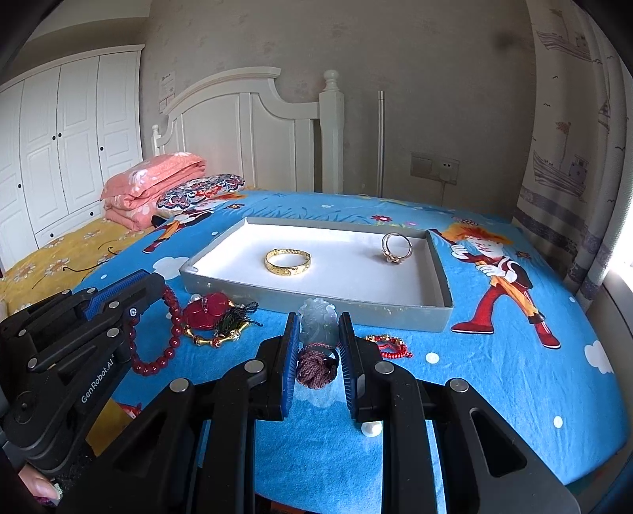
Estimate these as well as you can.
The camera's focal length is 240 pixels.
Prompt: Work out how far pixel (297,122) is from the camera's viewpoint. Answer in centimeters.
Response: Approx. 87.3 centimeters

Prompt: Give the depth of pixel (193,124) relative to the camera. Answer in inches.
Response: Approx. 45.5 inches

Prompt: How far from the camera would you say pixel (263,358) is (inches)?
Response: Approx. 3.3 inches

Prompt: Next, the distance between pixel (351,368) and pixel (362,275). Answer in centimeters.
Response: Approx. 22.3 centimeters

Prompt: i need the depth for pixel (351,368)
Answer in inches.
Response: Approx. 2.9 inches

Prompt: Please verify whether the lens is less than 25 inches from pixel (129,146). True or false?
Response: False

